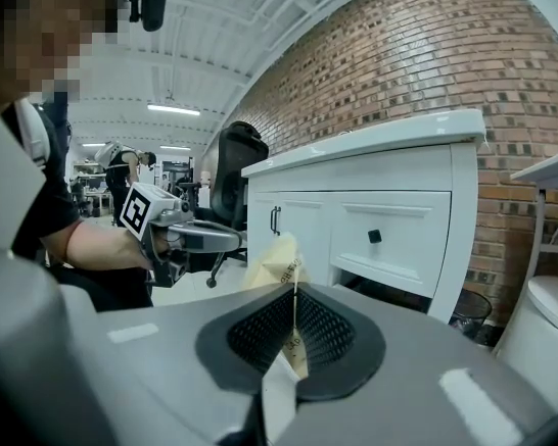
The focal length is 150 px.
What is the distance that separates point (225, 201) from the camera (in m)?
1.054

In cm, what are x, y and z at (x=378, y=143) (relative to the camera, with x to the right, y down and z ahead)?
(20.8, -16.6, 25.8)

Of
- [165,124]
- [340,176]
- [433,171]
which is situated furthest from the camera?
[165,124]

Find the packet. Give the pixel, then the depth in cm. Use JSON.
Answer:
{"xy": [280, 258], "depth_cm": 11.9}

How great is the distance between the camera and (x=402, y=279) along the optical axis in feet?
0.888

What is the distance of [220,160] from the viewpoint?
970mm

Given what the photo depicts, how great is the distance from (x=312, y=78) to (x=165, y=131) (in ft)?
16.907

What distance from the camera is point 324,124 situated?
935 mm

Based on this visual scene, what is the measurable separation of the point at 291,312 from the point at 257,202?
2.540 feet

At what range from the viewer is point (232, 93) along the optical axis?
258.0cm

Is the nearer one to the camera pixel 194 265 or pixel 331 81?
pixel 194 265

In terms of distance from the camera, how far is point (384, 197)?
291 mm

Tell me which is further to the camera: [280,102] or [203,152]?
[203,152]

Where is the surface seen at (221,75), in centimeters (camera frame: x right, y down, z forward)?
(-105.7, -245.7, 187.2)

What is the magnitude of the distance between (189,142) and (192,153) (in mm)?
367

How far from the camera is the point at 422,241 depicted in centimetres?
23.3

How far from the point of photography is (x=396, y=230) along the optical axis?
281 millimetres

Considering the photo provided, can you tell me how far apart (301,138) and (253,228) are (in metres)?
0.835
